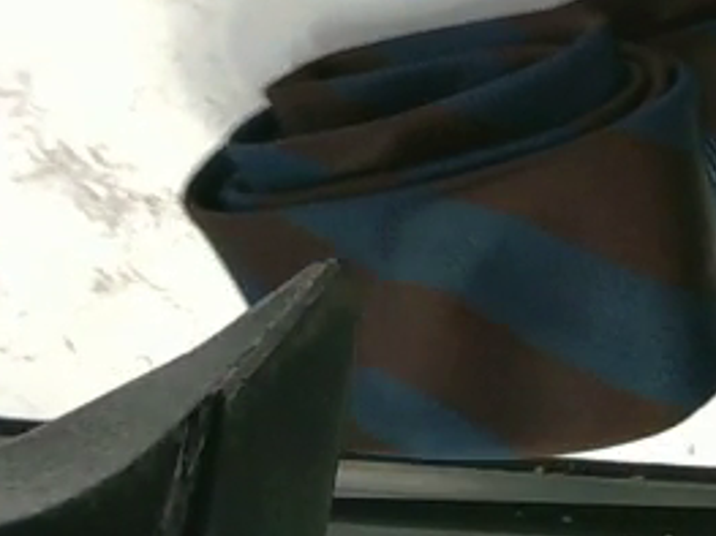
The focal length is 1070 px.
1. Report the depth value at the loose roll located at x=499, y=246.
It's roughly 16.5cm from the lens.
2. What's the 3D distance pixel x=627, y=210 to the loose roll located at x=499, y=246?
Close to 2.0cm.
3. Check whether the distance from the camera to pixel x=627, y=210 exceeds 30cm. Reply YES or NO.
NO
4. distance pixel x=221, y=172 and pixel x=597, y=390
Close to 7.8cm.
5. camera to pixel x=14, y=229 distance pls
Looks like 25.9cm.
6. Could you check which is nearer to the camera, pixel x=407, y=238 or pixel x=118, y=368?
That's pixel x=407, y=238.
